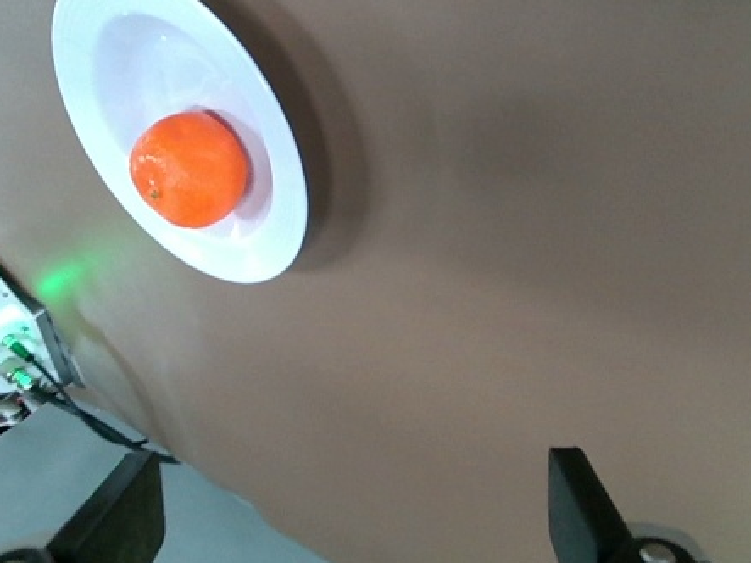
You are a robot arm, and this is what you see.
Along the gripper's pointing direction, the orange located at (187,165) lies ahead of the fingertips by 24.1 cm.
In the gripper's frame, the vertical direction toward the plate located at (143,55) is up.
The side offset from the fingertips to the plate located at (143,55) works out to 15.3 cm left.
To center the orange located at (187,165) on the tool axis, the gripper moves 11.5 cm left and 6.5 cm up.
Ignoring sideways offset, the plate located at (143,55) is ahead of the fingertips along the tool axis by 27.7 cm.
